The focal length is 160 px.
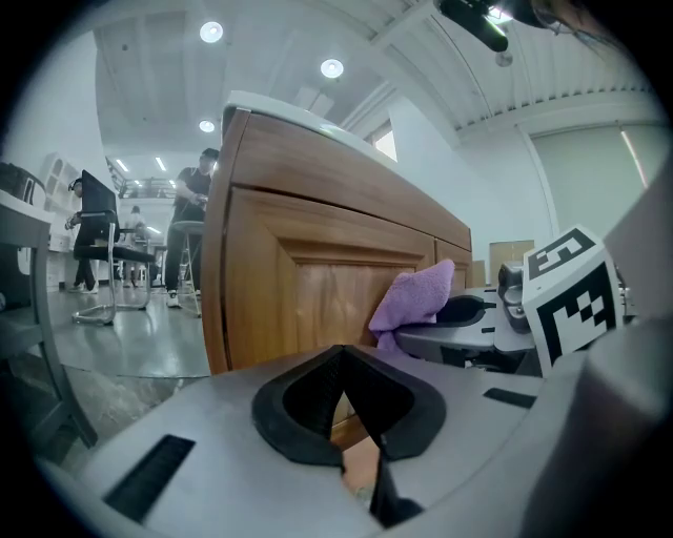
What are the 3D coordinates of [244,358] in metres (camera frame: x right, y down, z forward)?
(-0.065, 0.063, 0.092)

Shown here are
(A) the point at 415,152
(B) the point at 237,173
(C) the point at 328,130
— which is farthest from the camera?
(A) the point at 415,152

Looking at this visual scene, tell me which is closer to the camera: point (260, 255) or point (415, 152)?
point (260, 255)

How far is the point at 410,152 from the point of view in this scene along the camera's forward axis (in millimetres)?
2523

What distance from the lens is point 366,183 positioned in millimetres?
156

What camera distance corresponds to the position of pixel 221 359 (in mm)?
82

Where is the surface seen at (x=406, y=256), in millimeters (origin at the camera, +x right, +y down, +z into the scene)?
(87, -15, 195)

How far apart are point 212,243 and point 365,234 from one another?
128 millimetres

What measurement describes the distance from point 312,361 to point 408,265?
170 mm

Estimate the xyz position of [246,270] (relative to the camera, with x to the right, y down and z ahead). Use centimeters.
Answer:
(-6.1, 0.1, 9.7)

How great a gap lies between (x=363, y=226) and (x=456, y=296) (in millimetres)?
135

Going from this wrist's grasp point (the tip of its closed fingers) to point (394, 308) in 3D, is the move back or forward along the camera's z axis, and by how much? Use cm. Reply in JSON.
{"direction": "forward", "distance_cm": 3.8}

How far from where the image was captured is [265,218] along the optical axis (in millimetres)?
104

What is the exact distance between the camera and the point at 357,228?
0.487ft

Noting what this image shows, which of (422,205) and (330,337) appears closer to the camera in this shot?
(330,337)

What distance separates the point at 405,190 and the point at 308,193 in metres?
0.147

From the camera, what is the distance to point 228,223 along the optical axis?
90 mm

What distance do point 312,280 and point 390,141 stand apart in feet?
14.651

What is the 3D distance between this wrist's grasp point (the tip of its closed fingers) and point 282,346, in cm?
5.1

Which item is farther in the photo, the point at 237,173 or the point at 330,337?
the point at 330,337

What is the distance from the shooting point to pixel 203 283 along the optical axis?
0.080 m

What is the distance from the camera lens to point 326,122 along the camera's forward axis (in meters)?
0.129

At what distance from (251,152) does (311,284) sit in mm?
114

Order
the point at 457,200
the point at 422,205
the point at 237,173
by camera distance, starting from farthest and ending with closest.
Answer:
the point at 457,200
the point at 422,205
the point at 237,173

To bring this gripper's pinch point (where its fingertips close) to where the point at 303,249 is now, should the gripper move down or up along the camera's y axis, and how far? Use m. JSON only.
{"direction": "up", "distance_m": 0.068}

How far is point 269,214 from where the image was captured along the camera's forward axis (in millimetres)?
105

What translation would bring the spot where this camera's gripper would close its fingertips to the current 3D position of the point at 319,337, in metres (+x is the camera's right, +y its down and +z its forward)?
(-0.025, 0.008, 0.023)
